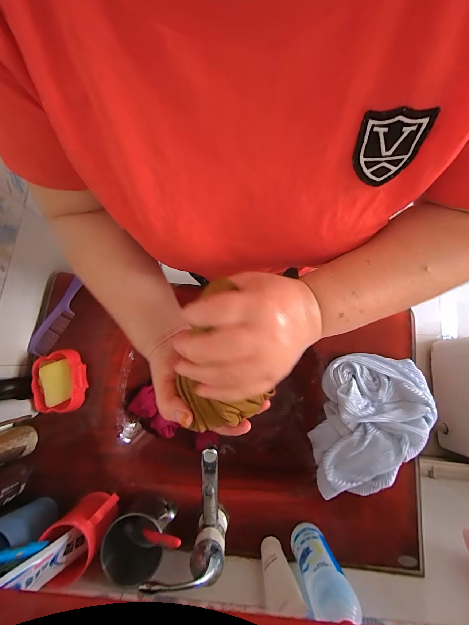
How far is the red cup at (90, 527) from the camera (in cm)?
43.1
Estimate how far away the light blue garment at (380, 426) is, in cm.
50.9
